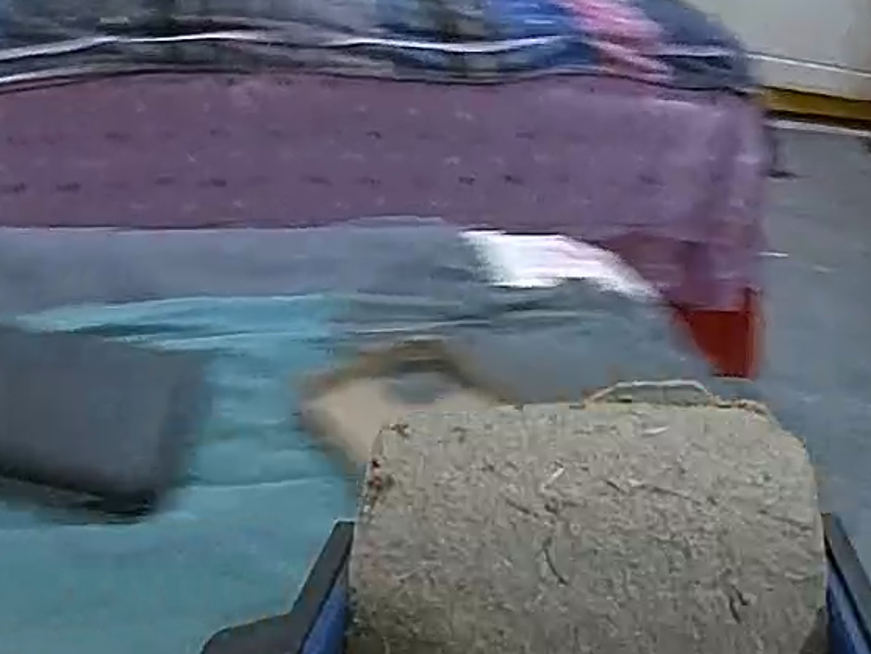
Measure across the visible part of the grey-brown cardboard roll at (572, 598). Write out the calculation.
Actual size: about 5.1 cm
Opposite edges: (349, 598), (823, 598)
Apparent size = 823 - 349 = 474 px
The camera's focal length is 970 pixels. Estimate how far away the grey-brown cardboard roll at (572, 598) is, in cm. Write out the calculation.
Distance = focal length * actual size / apparent size = 970 * 5.1 / 474 = 10.4 cm
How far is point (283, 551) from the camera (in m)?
0.31
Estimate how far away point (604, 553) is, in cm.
10.2
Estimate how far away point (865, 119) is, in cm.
279.5
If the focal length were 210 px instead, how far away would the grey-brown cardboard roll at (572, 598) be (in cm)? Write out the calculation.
Distance = focal length * actual size / apparent size = 210 * 5.1 / 474 = 2.3 cm
